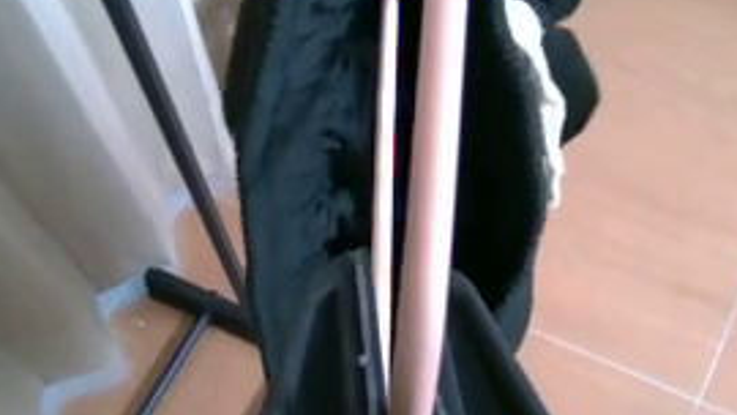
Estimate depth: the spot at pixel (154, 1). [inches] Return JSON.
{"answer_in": 45.2}

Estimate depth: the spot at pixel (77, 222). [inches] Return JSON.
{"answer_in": 47.2}

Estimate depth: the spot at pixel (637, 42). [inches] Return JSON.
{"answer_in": 62.7}

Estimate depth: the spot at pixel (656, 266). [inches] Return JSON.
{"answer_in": 53.5}

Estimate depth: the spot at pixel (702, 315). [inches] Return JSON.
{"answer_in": 51.6}

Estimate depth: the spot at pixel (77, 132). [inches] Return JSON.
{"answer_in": 42.0}

